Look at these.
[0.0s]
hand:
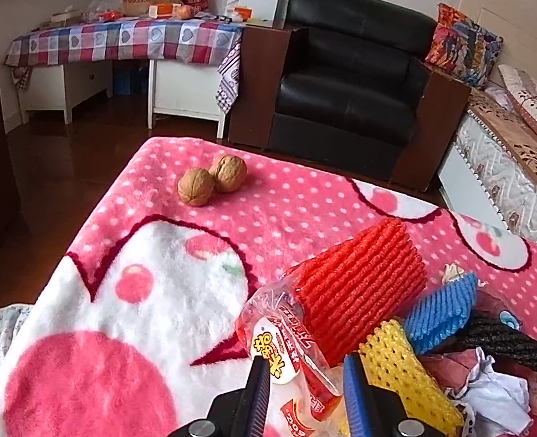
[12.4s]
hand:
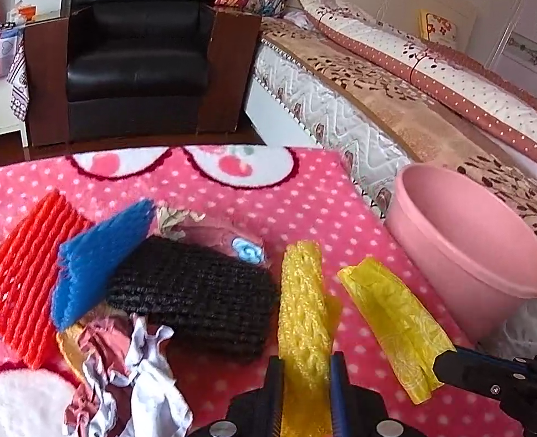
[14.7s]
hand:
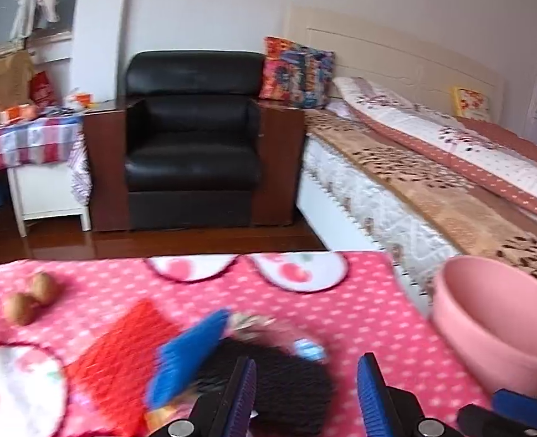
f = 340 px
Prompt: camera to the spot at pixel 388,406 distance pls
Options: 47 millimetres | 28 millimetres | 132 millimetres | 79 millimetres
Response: 79 millimetres

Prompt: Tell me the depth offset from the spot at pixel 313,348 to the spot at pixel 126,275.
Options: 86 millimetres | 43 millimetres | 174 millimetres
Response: 86 millimetres

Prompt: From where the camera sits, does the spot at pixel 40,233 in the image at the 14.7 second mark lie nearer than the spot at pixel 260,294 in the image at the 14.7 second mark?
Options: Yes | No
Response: No

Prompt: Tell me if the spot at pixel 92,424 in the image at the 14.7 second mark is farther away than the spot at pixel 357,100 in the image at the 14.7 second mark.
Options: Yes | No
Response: No

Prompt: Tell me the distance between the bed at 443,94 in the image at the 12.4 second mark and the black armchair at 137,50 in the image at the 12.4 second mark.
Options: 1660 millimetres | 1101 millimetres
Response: 1101 millimetres

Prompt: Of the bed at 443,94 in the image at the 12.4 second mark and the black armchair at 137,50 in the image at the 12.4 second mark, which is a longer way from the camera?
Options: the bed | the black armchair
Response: the black armchair

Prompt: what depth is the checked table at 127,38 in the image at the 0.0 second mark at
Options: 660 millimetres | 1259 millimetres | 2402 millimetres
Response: 1259 millimetres

